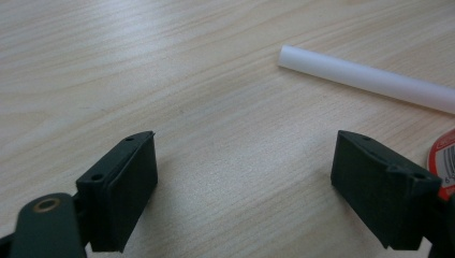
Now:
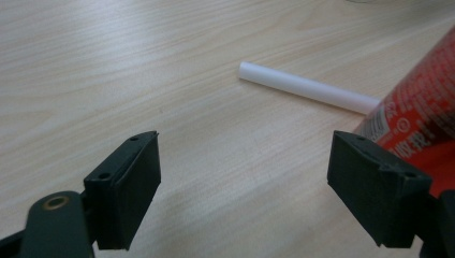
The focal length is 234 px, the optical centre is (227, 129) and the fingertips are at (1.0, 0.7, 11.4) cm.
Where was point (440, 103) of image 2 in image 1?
out of view
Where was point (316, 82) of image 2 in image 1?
[379, 70]
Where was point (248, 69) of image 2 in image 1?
[291, 54]
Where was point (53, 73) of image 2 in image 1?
[50, 64]
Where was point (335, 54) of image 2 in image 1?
[399, 34]
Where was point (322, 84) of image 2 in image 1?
[388, 73]
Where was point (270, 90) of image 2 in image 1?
[321, 82]
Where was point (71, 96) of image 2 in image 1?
[72, 92]
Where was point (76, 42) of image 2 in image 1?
[78, 25]
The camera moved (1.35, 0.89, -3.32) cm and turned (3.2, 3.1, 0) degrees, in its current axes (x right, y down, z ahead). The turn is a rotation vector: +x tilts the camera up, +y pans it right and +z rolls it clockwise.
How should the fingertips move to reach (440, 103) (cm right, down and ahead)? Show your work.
Match in image 1: out of view, so can't triangulate
Depth ≈ 7.9 cm
Right of the camera = (x - centre x) · depth / focal length = (440 - 227) · 7.9 / 234 = 7.2 cm
Down from the camera = (y - centre y) · depth / focal length = (103 - 129) · 7.9 / 234 = -0.9 cm
From the fingertips = (right, down, depth) - fingertips = (7.2, -0.9, 7.9) - (1.0, 0.7, 11.4) = (6.2, -1.6, -3.5) cm
Would closing now pinch that exact spot? no
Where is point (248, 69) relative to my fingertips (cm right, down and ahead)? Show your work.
Match in image 1: (291, 54)
Lens distortion: small
Corrected for the turn = (291, 54) rotated by (-3.2, -3.1, 0) degrees = (277, 69)
Disparity in x = 277 - 248 = 29 px
Pixels from centre = 277 - 227 = 50 px
Depth = (focal length · move right - pixels from centre · move ahead) / disparity = (234 · 1.35 - 50 · (-3.32)) / 29 = (315.9 - (-166)) / 29 = 481.9 / 29 = 16.6 cm
Right of the camera = (x - centre x) · depth / focal length = (248 - 227) · 16.6 / 234 = 1.5 cm
Down from the camera = (y - centre y) · depth / focal length = (69 - 129) · 16.6 / 234 = -4.3 cm
From the fingertips = (right, down, depth) - fingertips = (1.5, -4.3, 16.6) - (1.0, 0.7, 11.4) = (0.5, -5.0, 5.2) cm
Would closing now pinch that exact spot? no
